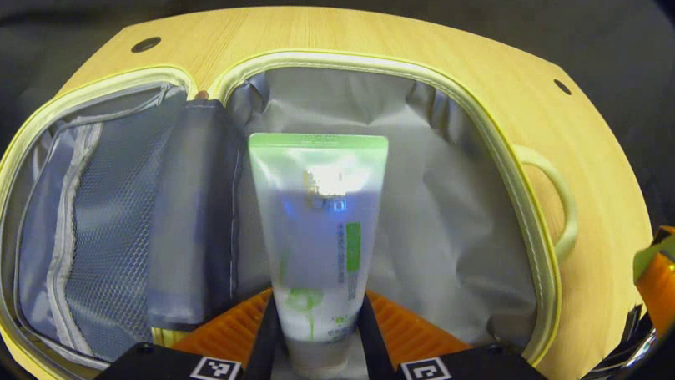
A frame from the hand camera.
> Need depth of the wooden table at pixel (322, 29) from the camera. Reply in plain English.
The distance between the lens and the wooden table at pixel (322, 29) is 13.8 inches.
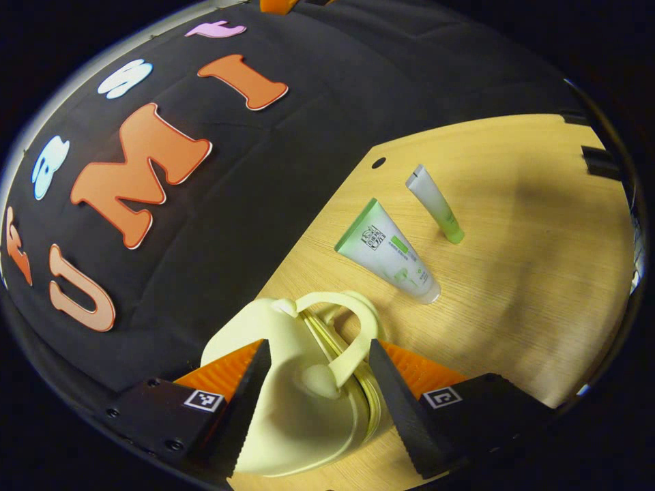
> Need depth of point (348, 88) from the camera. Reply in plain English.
The distance between the lens and point (348, 88) is 23.5 inches.
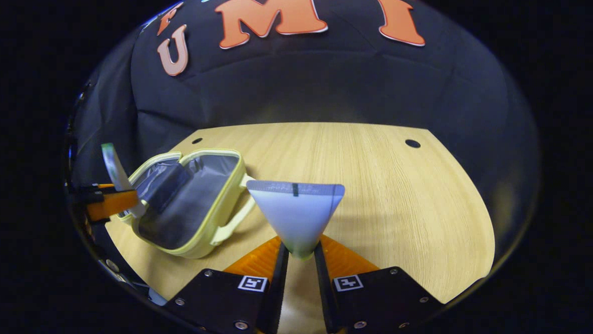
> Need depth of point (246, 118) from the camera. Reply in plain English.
The distance between the lens and point (246, 118) is 25.8 inches.
